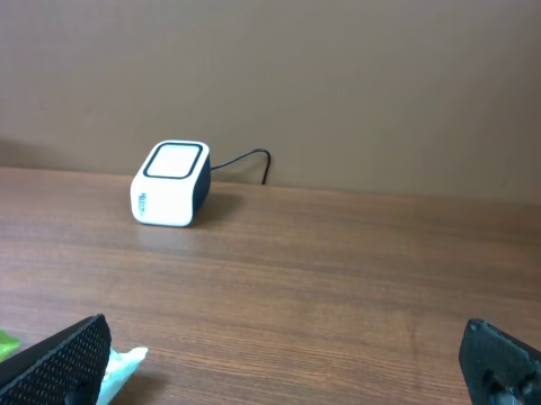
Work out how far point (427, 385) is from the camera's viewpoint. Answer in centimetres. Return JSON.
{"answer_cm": 28.0}
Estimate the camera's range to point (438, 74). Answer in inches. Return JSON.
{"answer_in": 20.1}
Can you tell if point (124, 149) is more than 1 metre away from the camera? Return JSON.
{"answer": false}
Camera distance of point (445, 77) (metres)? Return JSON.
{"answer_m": 0.511}
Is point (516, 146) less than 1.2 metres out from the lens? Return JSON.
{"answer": true}
